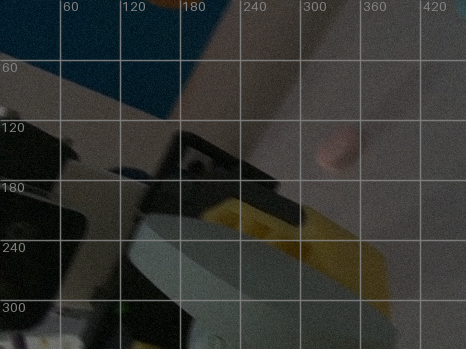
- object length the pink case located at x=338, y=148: 6.0 centimetres.
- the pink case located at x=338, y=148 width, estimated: 4.2 centimetres.
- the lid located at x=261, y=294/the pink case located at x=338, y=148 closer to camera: The lid.
